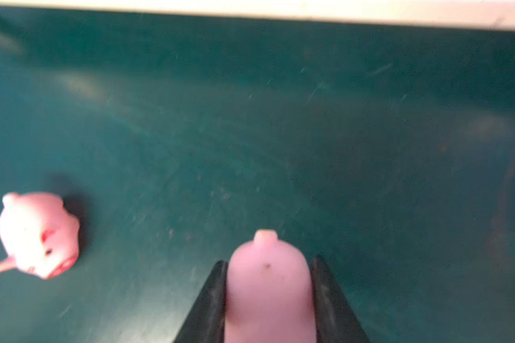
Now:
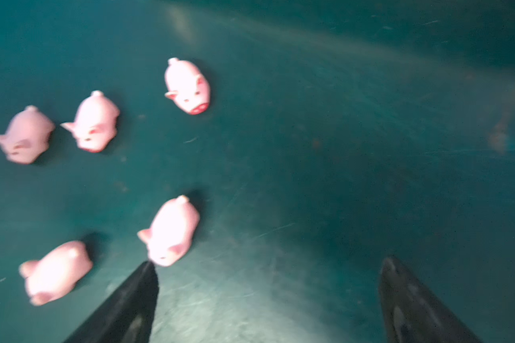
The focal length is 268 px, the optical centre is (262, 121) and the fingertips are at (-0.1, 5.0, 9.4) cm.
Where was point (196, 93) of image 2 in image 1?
[47, 252]
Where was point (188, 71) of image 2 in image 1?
[31, 219]
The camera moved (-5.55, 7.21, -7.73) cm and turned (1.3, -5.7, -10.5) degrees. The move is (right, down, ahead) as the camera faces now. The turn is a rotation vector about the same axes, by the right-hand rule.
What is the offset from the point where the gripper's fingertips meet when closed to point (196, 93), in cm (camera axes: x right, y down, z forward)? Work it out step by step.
In image 1: (47, 252)
Lens distortion: small
Without the rotation = (47, 252) rotated by (-1.3, 5.7, 10.5) degrees = (67, 213)
Parallax in x = 67 - 196 = -129 px
Pixels from centre = 67 - 262 = -195 px
Depth = (focal length · move right - pixels from centre · move ahead) / parallax = (268 · (-5.55) - (-195) · (-7.73)) / (-129) = (-1487.4 - 1507.35) / (-129) = -2994.75 / (-129) = 23.2 cm
Right of the camera = (x - centre x) · depth / focal length = (196 - 262) · 23.2 / 268 = -5.7 cm
Down from the camera = (y - centre y) · depth / focal length = (93 - 121) · 23.2 / 268 = -2.4 cm
From the fingertips = (right, down, depth) - fingertips = (-5.7, -2.4, 23.2) - (-0.1, 5.0, 9.4) = (-5.6, -7.4, 13.8) cm
Is that point where the fingertips would close? no
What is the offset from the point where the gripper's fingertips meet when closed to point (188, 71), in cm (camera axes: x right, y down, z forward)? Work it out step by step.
In image 1: (31, 219)
Lens distortion: small
Without the rotation = (31, 219) rotated by (-1.3, 5.7, 10.5) degrees = (60, 180)
Parallax in x = 60 - 188 = -128 px
Pixels from centre = 60 - 262 = -202 px
Depth = (focal length · move right - pixels from centre · move ahead) / parallax = (268 · (-5.55) - (-202) · (-7.73)) / (-128) = (-1487.4 - 1561.46) / (-128) = -3048.86 / (-128) = 23.8 cm
Right of the camera ≈ -6.5 cm
Down from the camera ≈ -4.2 cm
From the fingertips = (right, down, depth) - fingertips = (-6.5, -4.2, 23.8) - (-0.1, 5.0, 9.4) = (-6.4, -9.2, 14.4) cm
Is that point where the fingertips would close? no
